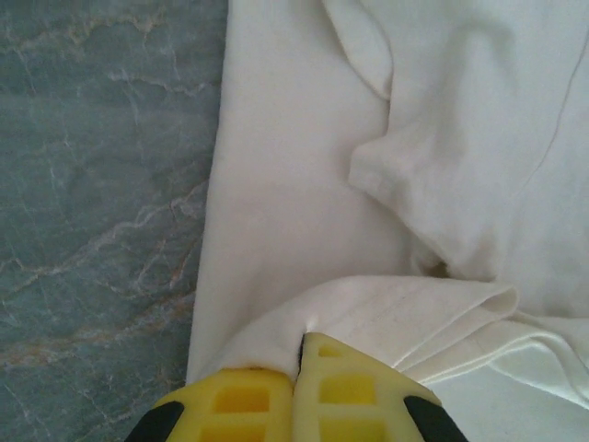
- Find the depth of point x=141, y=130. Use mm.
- 136mm
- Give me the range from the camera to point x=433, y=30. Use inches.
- 5.4in
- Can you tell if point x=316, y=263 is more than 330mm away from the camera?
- no
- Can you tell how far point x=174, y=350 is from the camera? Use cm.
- 14.9cm
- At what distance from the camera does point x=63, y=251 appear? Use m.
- 0.134m
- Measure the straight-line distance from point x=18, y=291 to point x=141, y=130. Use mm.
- 74mm
